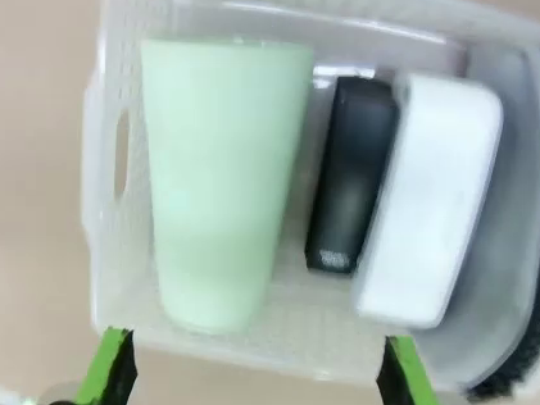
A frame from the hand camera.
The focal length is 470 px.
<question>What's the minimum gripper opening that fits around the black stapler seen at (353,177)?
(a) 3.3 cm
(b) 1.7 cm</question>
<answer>(a)</answer>
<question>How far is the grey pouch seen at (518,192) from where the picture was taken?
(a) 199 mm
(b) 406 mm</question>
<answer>(a)</answer>
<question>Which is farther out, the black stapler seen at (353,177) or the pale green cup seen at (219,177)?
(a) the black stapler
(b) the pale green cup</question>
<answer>(a)</answer>
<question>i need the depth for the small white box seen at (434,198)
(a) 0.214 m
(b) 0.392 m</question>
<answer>(a)</answer>
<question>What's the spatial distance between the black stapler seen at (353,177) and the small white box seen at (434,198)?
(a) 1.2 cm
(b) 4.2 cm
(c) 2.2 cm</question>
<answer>(b)</answer>
